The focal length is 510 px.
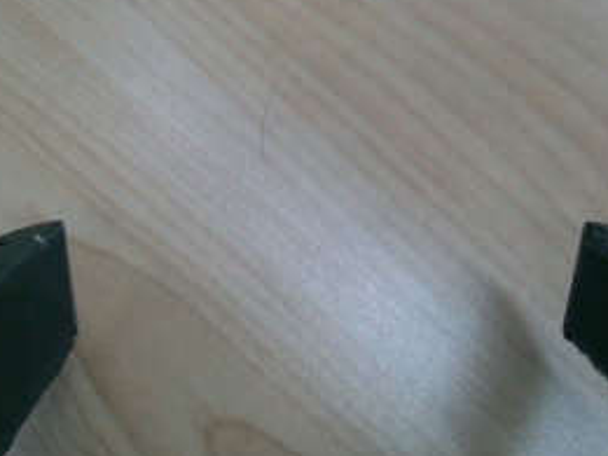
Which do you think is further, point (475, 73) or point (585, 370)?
point (475, 73)

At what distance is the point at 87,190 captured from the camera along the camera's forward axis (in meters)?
0.113

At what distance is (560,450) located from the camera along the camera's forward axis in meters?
0.101

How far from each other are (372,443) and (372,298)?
1.10 inches

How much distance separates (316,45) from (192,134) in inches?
1.65

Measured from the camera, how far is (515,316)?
0.110m

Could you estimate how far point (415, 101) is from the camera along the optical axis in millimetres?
129

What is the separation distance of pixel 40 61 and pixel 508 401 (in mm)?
134

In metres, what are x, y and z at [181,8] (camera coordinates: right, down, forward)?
(-0.034, -0.060, 0.135)

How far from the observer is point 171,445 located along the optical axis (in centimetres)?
9.5

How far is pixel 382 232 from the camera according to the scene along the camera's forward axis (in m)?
0.115

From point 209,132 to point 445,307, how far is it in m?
0.067

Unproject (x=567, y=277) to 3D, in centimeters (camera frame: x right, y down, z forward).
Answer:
(5.7, 1.1, 11.5)

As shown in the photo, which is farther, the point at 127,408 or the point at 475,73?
the point at 475,73

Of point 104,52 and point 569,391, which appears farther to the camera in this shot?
point 104,52

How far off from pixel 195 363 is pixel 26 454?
34 mm

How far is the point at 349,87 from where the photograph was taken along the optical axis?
0.129 meters

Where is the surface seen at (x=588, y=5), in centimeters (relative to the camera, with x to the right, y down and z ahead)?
(8.1, -6.4, 14.7)

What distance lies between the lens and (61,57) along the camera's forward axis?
12.6 cm

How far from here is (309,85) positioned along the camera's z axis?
0.128 m
